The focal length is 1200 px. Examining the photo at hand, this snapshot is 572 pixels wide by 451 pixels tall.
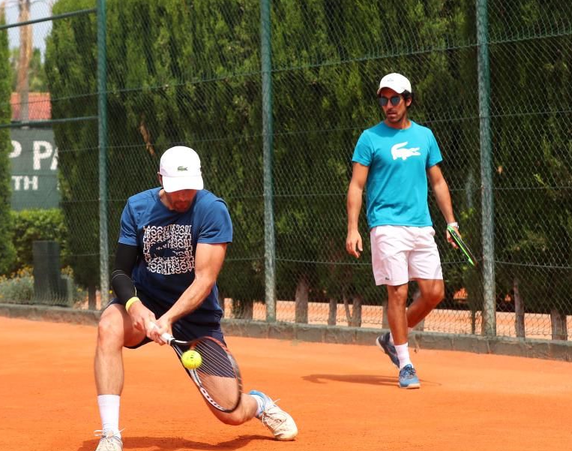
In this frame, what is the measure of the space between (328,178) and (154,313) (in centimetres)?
581

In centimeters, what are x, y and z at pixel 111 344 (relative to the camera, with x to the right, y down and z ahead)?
(-87, 59, 596)

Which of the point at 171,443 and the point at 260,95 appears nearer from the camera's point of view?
the point at 171,443

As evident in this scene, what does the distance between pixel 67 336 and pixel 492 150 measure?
508cm

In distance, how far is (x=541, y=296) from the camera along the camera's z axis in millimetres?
10431

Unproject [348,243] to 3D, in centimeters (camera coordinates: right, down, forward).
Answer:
(45, 13, 862)

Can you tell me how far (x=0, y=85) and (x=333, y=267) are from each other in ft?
20.9

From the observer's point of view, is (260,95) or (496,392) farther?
(260,95)

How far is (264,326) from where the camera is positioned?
12.3m

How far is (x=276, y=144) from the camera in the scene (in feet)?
40.9

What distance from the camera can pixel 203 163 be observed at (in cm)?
1330

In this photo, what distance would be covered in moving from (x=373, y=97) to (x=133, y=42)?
12.4 ft

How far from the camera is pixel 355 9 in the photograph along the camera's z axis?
11730 mm

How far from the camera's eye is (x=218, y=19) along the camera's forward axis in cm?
1318

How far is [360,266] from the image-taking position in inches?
467

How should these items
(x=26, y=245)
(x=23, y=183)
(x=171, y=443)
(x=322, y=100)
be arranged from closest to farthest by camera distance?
1. (x=171, y=443)
2. (x=322, y=100)
3. (x=26, y=245)
4. (x=23, y=183)

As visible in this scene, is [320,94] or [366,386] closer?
[366,386]

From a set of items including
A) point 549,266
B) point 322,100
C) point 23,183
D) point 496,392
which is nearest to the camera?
point 496,392

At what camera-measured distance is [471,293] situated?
35.6 ft

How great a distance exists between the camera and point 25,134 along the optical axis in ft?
107

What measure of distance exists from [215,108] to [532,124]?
405 cm

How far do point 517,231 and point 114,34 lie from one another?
19.9 feet

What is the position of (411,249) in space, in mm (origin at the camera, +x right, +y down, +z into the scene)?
(908, 174, 8708)
